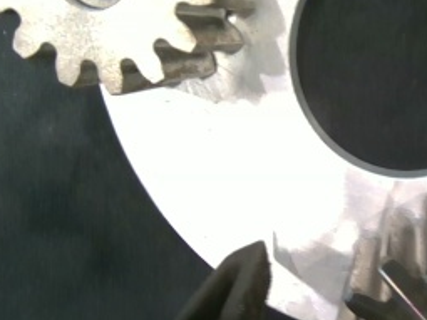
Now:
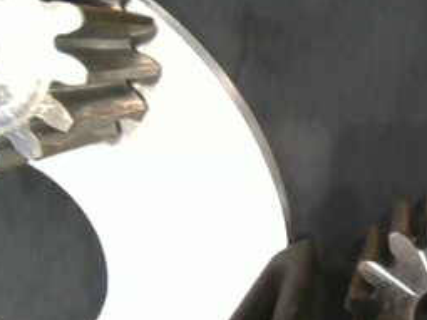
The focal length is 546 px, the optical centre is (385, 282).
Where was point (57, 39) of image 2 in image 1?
out of view
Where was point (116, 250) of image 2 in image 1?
out of view
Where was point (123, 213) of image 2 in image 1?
out of view
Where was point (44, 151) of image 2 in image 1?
out of view
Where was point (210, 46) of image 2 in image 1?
out of view
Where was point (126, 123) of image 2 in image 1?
out of view
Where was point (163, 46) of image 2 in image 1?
out of view
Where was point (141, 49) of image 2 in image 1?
out of view
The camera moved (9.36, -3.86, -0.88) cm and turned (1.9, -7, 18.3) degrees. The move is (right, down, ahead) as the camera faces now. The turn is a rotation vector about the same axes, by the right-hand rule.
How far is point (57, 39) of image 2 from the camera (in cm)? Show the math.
Same point in image 1: out of view, so can't triangulate
Depth ≈ 8.1 cm
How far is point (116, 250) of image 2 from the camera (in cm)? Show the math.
Same point in image 1: out of view, so can't triangulate
Depth ≈ 12.5 cm
